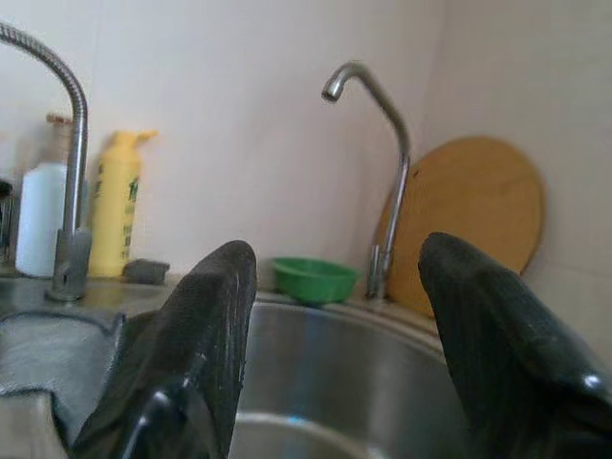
> distance camera point (389, 233)
Tell me briefly.
0.668 m or so.
> how far away is point (23, 266) from the camera in this shot
Tell me briefly.
About 0.459 m.
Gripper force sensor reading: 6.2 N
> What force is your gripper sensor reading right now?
6.2 N
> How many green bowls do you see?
Just one
> Along the viewing direction, how far away is the yellow bottle @ (112, 215)? Tell me briefly.
0.496 m.
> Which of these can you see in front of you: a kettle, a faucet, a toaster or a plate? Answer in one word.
Faucet
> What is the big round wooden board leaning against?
The round wooden board is leaning against the wall.
> Depth check: which is nearer the camera, point (174, 171) or point (66, 136)? Tell me briefly.
Point (66, 136) is in front.
